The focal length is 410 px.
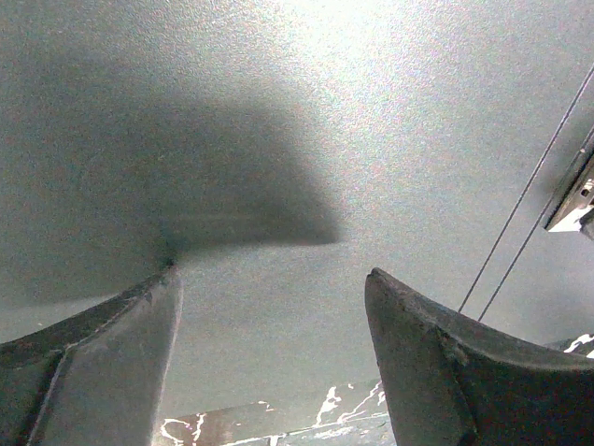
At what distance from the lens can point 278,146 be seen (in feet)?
0.429

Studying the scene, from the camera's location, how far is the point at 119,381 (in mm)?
92

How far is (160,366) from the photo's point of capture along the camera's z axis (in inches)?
4.90

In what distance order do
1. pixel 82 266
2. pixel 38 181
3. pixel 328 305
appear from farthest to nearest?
pixel 328 305 → pixel 82 266 → pixel 38 181

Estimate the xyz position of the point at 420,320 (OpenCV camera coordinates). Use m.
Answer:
(0.028, 0.022, 0.094)

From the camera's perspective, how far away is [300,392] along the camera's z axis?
229mm

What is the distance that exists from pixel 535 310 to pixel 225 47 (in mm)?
247

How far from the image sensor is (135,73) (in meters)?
0.104

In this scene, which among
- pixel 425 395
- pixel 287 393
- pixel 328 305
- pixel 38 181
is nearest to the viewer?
pixel 425 395

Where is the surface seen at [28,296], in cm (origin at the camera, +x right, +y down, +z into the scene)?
(-9.3, 2.6, 13.4)

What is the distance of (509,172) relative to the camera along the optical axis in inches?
6.78

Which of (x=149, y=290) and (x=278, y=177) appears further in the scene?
(x=278, y=177)

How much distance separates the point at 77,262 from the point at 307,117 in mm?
90

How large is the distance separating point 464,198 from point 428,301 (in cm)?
7.9

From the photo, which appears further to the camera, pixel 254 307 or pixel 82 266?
pixel 254 307

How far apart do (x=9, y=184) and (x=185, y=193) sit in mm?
50

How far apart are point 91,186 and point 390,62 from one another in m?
0.099

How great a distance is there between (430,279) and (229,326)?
10.0cm

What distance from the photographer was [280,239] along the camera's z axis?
0.155m

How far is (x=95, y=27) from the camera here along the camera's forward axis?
0.312 feet

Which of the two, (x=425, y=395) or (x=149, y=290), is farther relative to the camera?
(x=149, y=290)

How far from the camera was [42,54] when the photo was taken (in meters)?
0.095

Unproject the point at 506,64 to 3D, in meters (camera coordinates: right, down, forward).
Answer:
(0.071, -0.054, 0.140)
